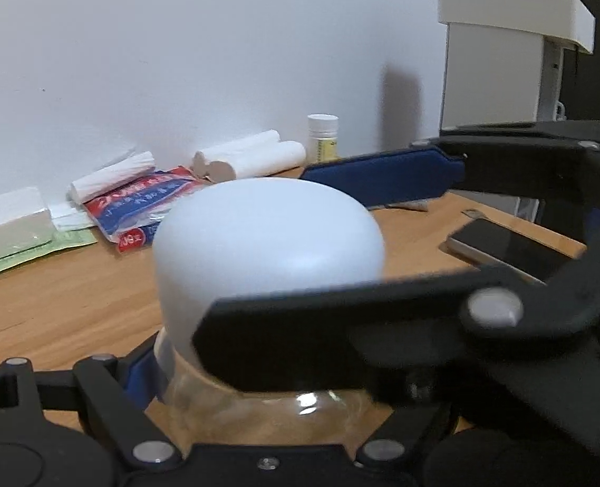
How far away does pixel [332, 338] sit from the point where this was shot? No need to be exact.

0.07 m.

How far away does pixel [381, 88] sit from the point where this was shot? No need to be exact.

0.68 m.

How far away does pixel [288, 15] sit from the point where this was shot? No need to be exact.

0.49 m.

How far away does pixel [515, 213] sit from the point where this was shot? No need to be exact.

0.55 m.

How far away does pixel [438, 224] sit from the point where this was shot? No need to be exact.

0.37 m.

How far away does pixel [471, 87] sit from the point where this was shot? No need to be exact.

0.53 m.

